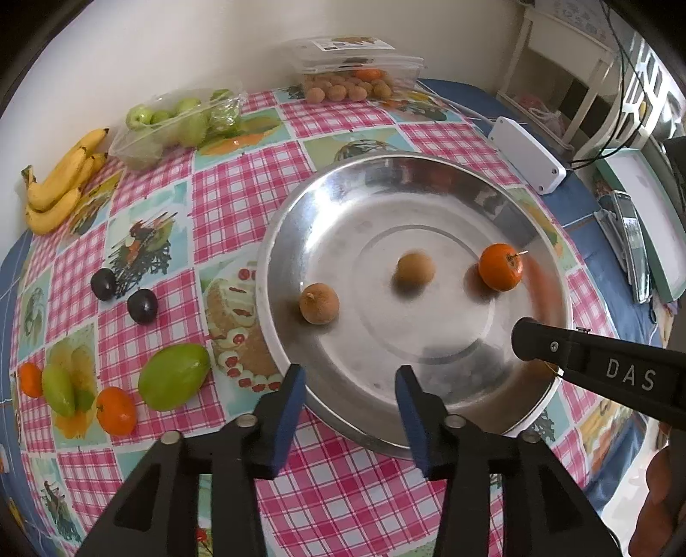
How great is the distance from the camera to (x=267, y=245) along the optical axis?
16.0 centimetres

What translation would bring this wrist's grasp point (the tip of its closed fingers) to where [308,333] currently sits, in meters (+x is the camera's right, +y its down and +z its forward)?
(-0.024, -0.014, 0.036)

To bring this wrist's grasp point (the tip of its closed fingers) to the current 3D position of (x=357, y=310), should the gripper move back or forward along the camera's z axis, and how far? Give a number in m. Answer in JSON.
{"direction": "forward", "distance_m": 0.051}

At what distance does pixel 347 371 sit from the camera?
164 millimetres

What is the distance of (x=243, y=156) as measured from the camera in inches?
9.39

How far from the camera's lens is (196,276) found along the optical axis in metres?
0.186

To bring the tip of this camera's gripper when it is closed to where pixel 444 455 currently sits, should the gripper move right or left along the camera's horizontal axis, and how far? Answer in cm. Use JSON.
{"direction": "right", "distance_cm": 2.8}

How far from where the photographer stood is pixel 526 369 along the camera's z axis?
0.522ft

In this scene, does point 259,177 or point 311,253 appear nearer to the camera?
point 311,253

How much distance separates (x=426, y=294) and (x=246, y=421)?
152mm

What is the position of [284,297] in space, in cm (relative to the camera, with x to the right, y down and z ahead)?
(-4.0, -0.3, 16.2)

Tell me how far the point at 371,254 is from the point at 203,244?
142 millimetres

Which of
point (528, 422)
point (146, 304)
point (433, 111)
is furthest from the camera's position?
point (433, 111)

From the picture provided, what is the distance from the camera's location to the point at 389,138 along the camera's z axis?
25.9 centimetres

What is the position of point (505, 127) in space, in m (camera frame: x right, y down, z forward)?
(0.211, -0.233, 0.247)

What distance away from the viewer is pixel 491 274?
17.5 cm

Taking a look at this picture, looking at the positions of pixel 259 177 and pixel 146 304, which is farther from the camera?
pixel 259 177

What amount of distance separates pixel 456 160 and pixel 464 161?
12 mm

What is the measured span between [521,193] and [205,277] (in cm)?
34.1

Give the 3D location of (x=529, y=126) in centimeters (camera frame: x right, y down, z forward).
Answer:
(36.2, -34.8, 34.1)

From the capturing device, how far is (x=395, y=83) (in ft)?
0.929

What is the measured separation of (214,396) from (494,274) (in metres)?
0.217

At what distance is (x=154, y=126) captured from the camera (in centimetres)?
19.6

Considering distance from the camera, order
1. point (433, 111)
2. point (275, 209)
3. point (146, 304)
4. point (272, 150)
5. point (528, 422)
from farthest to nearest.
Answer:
point (433, 111), point (272, 150), point (275, 209), point (146, 304), point (528, 422)

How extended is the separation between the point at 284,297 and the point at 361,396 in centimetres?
7.8

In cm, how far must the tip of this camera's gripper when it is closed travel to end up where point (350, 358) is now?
3.7
